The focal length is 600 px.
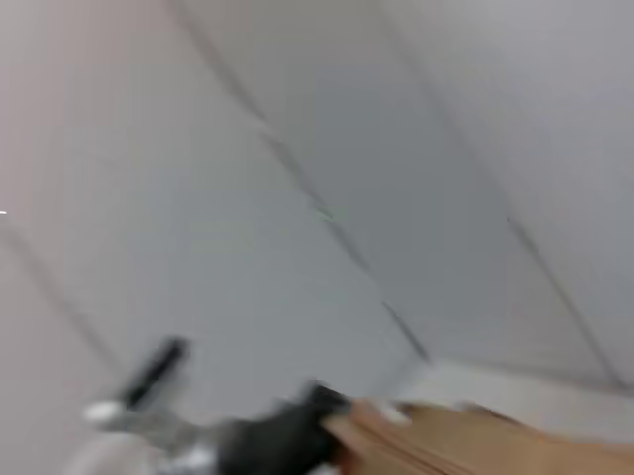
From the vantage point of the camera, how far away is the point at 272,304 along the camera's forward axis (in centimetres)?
93.6

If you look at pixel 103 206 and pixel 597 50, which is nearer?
pixel 597 50

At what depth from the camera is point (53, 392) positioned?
82.0 centimetres

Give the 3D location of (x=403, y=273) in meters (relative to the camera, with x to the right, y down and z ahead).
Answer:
(0.120, 0.052, 0.898)

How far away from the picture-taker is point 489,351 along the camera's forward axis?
827 millimetres

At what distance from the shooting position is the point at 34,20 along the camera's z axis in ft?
2.729

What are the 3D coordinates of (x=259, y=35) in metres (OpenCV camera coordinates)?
(-0.090, -0.283, 0.836)

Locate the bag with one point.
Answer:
[475,439]

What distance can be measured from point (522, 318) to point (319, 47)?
1.331 ft

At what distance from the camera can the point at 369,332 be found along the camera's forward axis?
0.989 metres

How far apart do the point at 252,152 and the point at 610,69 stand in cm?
59.1

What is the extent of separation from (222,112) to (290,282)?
28.4cm

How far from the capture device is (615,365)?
0.628m

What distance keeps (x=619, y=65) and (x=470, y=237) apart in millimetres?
307

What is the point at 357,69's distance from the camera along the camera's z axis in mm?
692

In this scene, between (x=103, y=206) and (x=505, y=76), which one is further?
(x=103, y=206)

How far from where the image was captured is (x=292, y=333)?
94.5cm

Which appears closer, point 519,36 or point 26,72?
point 519,36
